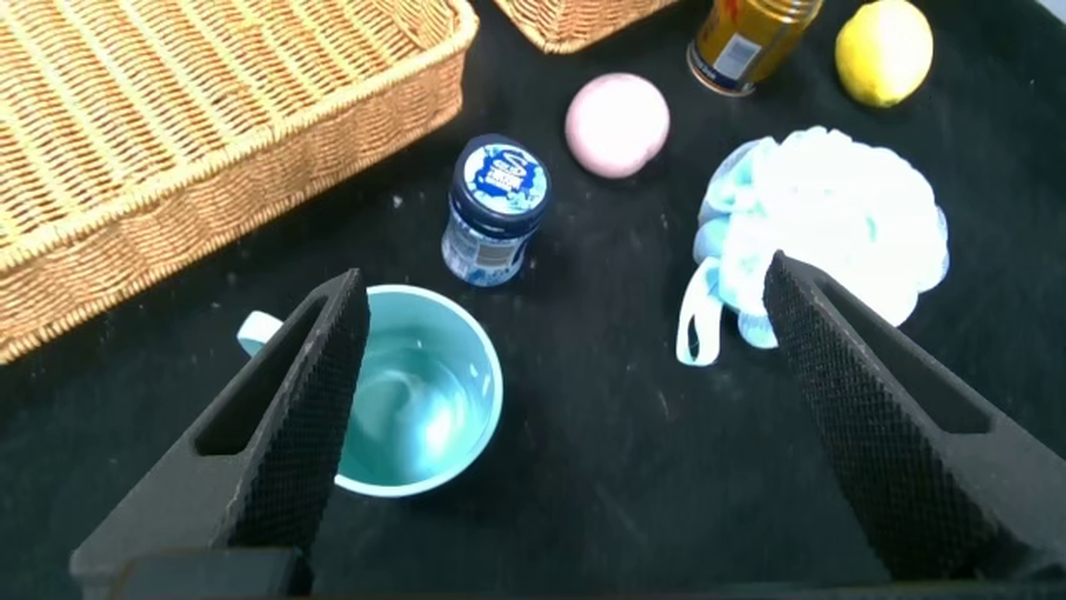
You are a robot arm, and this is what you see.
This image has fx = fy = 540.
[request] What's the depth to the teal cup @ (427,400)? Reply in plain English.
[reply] The estimated depth of the teal cup @ (427,400) from the camera is 283 mm.
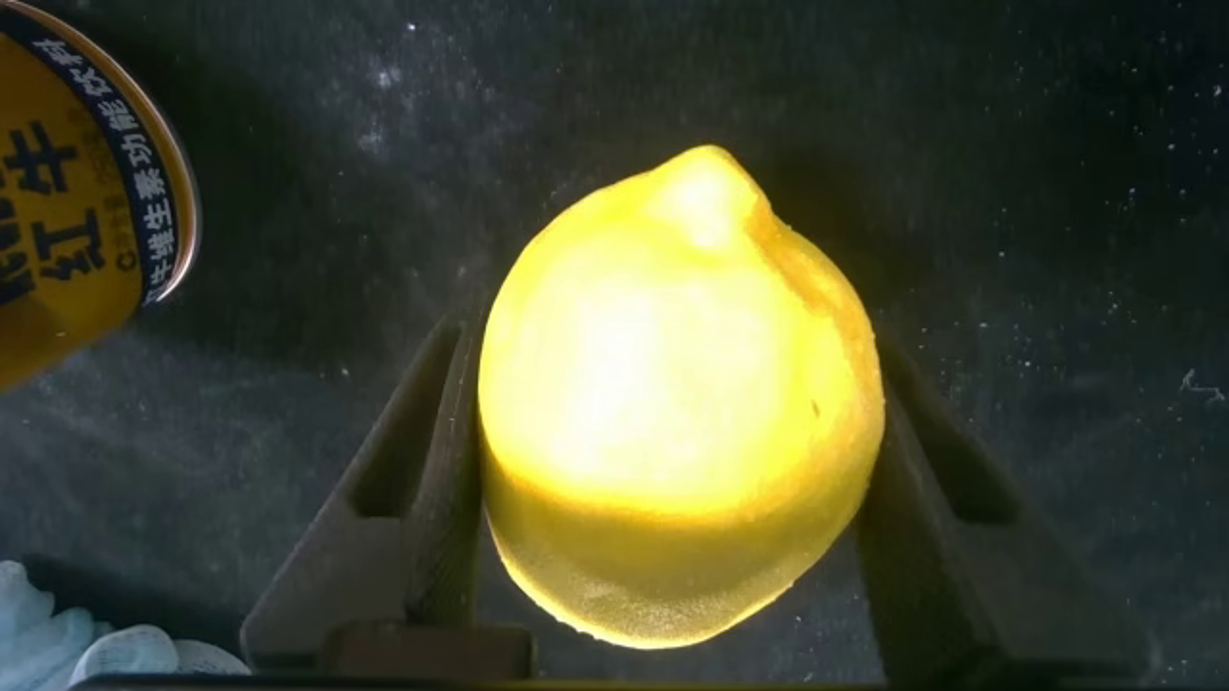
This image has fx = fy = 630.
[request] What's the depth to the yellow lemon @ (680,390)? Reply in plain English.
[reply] The estimated depth of the yellow lemon @ (680,390) from the camera is 81 mm.
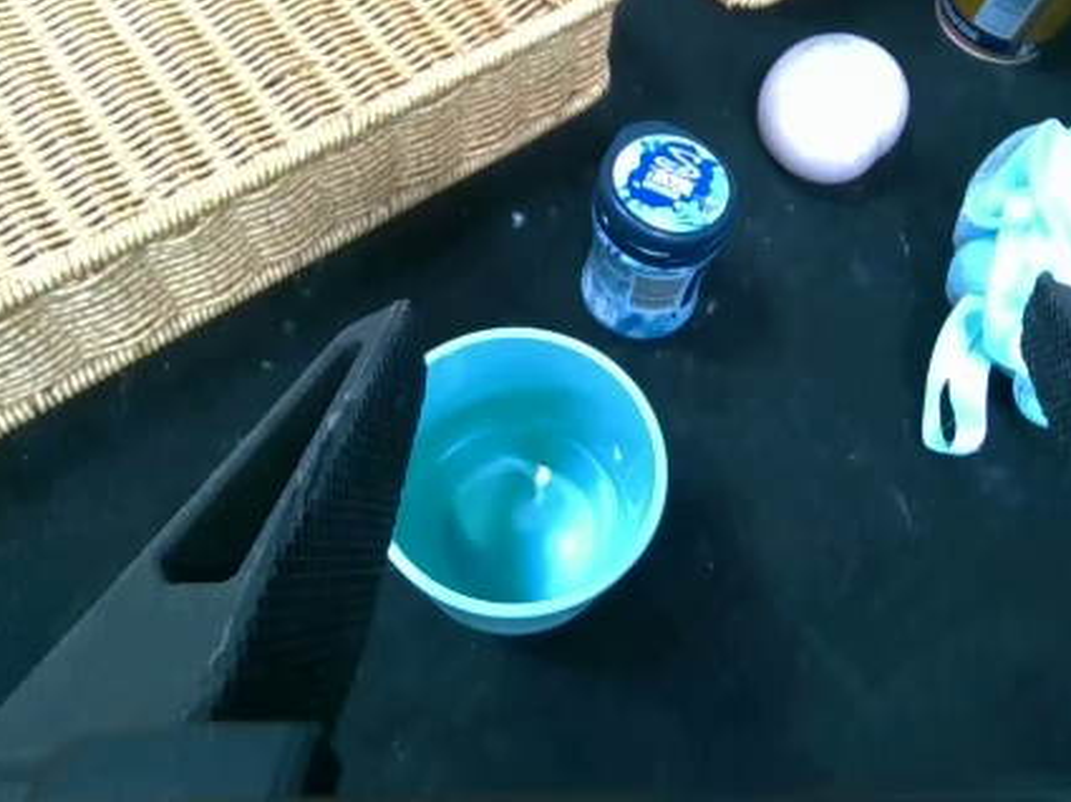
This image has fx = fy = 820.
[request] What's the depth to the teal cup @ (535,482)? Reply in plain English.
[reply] The estimated depth of the teal cup @ (535,482) from the camera is 299 mm.
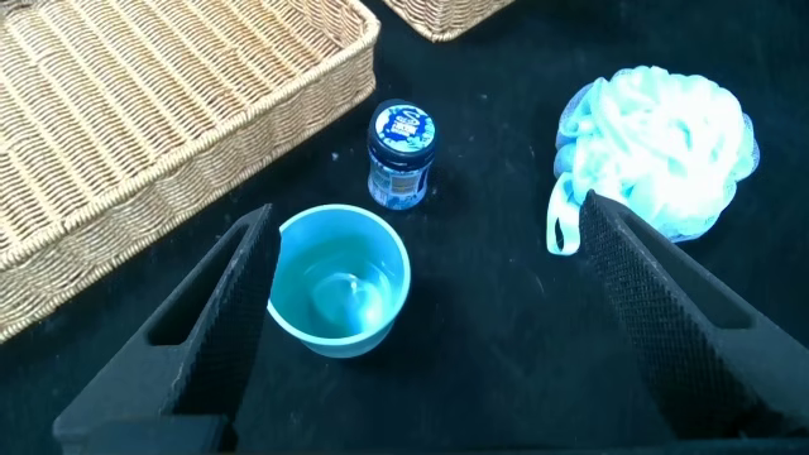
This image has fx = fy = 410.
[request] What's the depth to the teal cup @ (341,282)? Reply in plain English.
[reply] The estimated depth of the teal cup @ (341,282) from the camera is 302 mm.
